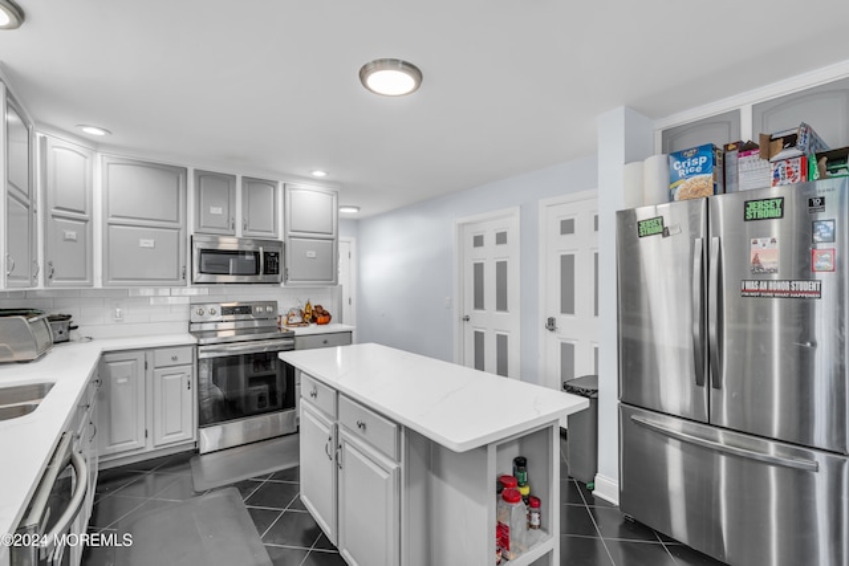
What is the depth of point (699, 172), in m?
2.04
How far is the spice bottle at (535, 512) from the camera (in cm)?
152.8
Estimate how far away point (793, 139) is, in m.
1.79
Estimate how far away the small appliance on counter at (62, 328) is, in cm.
291.0
